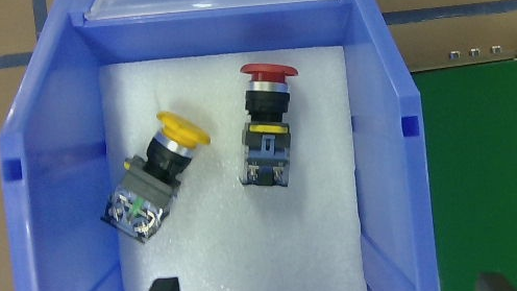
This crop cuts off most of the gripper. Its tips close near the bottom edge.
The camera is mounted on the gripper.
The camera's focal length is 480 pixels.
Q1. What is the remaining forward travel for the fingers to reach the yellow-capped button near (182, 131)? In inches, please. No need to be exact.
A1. 6in

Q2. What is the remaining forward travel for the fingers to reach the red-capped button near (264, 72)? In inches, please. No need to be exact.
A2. 6in

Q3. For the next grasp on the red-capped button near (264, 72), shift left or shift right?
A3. left

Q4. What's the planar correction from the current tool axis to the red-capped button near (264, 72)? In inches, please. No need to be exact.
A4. left: 1in and up: 3in

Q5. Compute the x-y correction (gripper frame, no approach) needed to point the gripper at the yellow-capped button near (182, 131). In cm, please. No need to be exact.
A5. left: 8cm and up: 3cm

